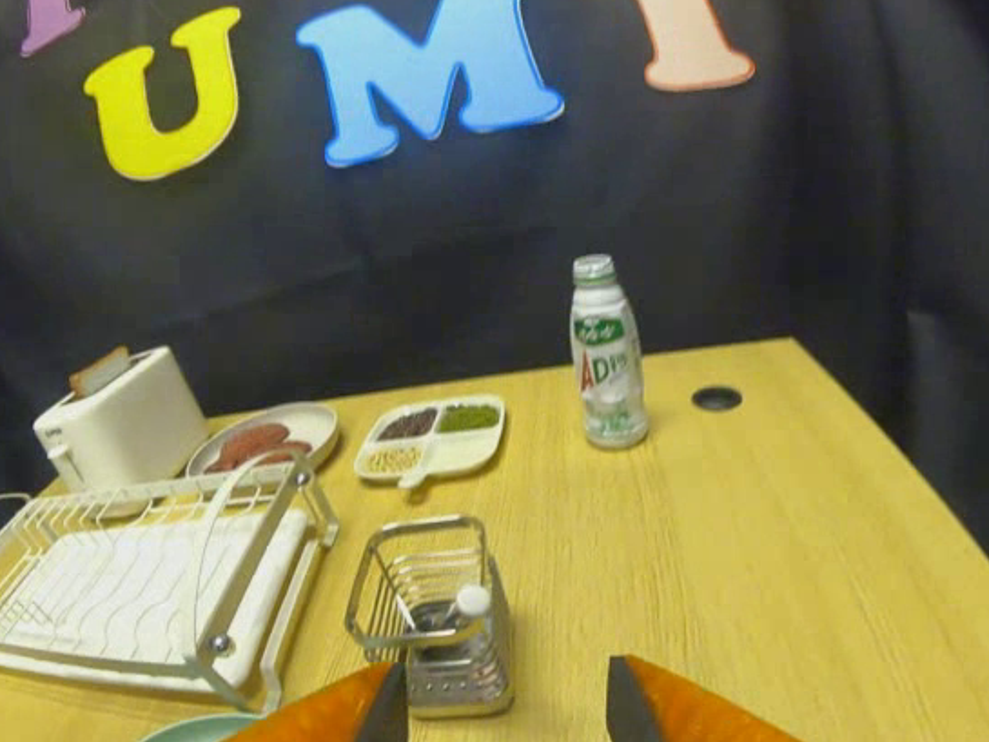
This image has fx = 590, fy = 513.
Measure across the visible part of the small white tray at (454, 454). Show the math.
Actual span ≈ 16.0 cm
Edges: (359, 446), (503, 430)
Apparent span = √((503 - 359)² + (446 - 430)²) = 145 px
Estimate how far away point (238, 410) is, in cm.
90.7
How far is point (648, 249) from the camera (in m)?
0.772
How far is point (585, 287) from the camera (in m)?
0.492
